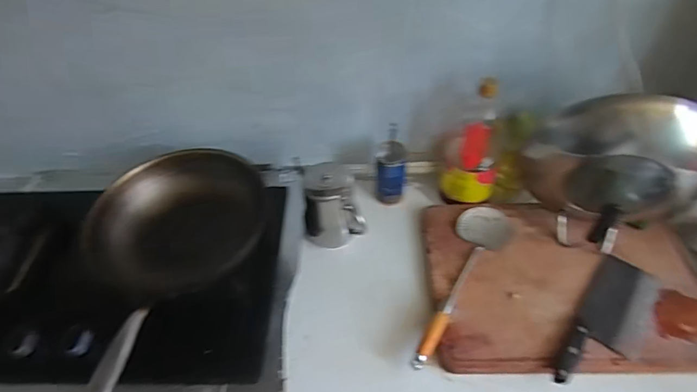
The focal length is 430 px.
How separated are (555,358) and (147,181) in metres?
0.803

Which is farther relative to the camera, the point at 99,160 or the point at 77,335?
the point at 99,160

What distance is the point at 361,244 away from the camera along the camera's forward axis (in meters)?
0.893

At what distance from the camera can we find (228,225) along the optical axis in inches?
32.04

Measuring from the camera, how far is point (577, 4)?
73.4 cm

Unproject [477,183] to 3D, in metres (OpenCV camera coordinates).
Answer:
(0.270, -0.027, 0.907)

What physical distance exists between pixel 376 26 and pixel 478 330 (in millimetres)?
597

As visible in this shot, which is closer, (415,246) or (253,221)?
(253,221)

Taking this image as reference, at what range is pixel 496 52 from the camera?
0.837m

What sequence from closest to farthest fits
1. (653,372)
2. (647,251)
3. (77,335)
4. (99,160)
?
(653,372)
(77,335)
(647,251)
(99,160)

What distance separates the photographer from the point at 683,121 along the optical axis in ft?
2.269

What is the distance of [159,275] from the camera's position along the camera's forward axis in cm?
81.5

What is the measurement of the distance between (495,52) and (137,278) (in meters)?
0.803

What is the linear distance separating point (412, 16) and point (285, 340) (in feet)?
2.130

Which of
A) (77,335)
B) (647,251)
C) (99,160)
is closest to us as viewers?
(77,335)

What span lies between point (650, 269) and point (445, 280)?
434mm

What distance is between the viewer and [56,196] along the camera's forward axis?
3.090 feet

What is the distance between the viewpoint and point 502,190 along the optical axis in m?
1.020

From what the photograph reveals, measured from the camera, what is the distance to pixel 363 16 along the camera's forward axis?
2.749 ft

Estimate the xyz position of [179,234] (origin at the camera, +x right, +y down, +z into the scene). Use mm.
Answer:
(-322, 73, 826)

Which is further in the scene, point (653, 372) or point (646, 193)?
point (646, 193)

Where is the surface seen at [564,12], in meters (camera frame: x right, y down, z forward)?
(0.373, -0.317, 0.750)

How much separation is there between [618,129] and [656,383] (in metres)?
0.430
